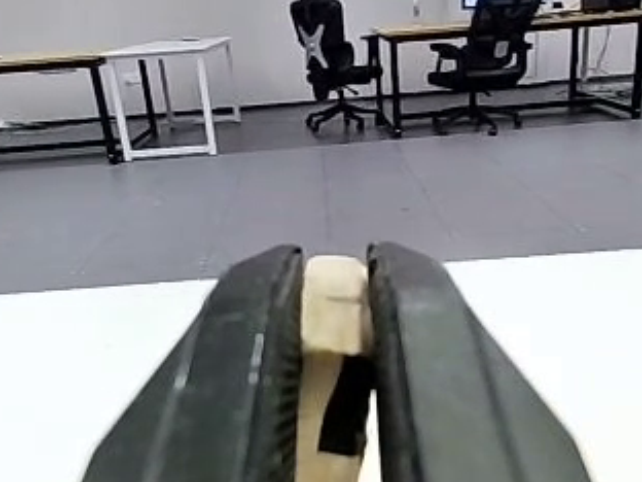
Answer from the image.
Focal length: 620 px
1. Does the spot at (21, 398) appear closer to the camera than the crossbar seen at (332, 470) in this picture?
Nope.
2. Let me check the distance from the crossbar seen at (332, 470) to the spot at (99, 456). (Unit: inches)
About 1.5 in.
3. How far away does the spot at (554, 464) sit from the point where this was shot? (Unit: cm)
About 6.1 cm.
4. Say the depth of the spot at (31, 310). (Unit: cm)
About 43.2 cm.
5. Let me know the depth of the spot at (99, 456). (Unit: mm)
About 65 mm.
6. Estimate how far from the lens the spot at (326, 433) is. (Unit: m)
About 0.089 m.
